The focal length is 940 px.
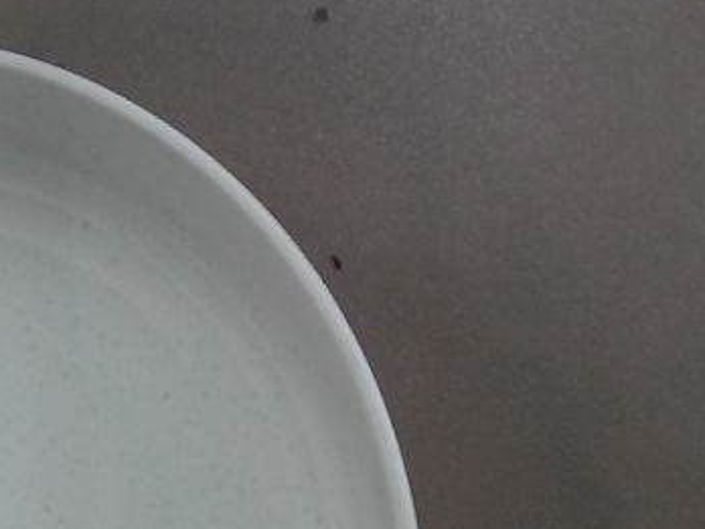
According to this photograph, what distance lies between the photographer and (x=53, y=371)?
0.564ft

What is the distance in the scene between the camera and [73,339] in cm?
17.3

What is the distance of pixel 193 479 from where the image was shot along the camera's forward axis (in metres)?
0.165

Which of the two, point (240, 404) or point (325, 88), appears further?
point (325, 88)

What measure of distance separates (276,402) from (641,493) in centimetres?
6.6

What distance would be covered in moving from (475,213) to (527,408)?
0.038 meters

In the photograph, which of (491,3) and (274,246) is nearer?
(274,246)

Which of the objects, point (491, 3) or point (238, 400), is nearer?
point (238, 400)

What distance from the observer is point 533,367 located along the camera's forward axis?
172 mm

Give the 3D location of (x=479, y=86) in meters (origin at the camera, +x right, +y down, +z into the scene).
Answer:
(0.024, -0.034, 0.185)

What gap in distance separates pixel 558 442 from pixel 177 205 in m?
0.081

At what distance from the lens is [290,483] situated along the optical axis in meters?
0.160

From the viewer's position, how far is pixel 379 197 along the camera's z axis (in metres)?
0.181

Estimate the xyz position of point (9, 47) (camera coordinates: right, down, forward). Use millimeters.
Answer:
(-71, -45, 193)

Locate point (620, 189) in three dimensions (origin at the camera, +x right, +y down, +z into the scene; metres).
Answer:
(0.050, -0.014, 0.179)

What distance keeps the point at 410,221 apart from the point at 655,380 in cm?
5.3

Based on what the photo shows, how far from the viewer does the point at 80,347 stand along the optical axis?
17.3 centimetres

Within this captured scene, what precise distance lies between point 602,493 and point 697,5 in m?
0.094

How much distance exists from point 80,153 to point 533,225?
0.085 metres

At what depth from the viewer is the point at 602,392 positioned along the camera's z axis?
17.1cm

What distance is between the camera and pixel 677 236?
0.579 ft
